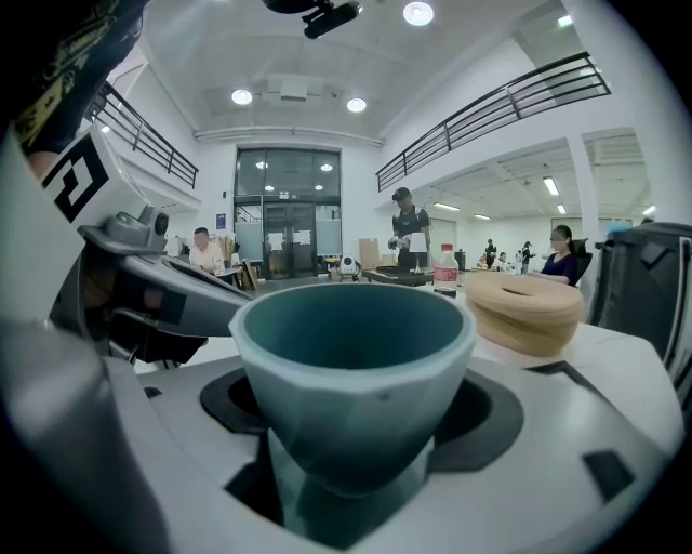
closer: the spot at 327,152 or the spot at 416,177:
the spot at 416,177
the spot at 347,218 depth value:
5.31m
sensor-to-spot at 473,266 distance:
5.84m
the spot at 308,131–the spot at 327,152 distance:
1.00m
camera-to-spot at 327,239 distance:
5.56m
